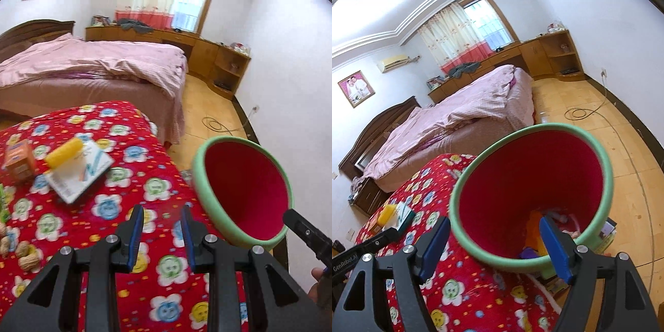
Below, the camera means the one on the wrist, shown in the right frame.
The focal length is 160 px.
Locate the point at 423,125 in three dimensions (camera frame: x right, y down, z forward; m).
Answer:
(-0.782, -0.442, 1.500)

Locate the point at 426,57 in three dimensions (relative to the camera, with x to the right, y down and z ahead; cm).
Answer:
(-169.5, -271.0, 286.6)

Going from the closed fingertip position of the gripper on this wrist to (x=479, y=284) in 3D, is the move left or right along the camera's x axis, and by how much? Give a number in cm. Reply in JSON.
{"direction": "left", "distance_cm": 1.9}

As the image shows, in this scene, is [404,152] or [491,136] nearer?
[491,136]

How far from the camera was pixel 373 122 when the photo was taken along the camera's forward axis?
190.6cm

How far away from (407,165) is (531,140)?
1.21 meters

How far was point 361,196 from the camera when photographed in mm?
1345

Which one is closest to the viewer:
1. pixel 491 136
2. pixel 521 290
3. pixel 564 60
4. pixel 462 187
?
pixel 521 290

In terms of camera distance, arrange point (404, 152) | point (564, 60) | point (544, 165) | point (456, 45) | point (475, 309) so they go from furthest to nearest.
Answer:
point (456, 45) > point (564, 60) > point (404, 152) > point (544, 165) > point (475, 309)

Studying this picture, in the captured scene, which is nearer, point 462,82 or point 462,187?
point 462,187

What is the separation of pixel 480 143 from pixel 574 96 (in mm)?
1394

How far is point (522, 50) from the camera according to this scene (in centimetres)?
225.3

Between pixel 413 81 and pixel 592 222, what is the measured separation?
3.98 meters

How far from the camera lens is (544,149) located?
0.982ft

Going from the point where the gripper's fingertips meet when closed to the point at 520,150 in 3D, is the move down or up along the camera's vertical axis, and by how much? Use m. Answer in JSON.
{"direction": "up", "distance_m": 0.078}

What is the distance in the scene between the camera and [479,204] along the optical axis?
0.29m

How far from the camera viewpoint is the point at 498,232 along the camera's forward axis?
0.33 meters

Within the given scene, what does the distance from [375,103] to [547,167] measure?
9.941ft

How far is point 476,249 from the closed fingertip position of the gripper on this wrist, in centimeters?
7.0

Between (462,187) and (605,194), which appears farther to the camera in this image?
(462,187)

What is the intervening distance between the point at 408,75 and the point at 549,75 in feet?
9.86

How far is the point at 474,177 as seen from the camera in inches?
11.54

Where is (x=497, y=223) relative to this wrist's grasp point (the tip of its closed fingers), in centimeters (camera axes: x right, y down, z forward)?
(0.1, 8.2, 20.7)

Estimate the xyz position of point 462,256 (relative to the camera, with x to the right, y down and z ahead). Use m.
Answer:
(-0.048, 0.121, 0.182)

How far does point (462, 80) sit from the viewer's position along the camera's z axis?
9.541ft

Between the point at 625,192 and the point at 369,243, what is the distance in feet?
3.10

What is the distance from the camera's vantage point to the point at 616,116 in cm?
101.2
